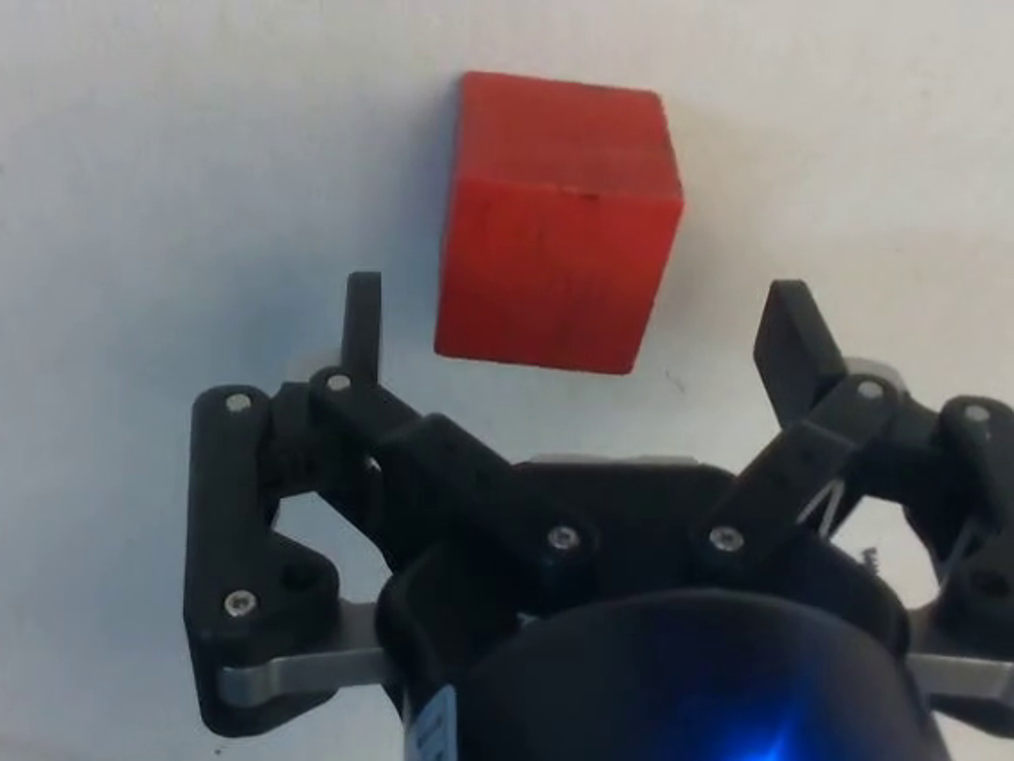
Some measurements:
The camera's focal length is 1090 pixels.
| gripper opening for the cube (centimetres) | 4.9 |
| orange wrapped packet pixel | No orange wrapped packet in this image |
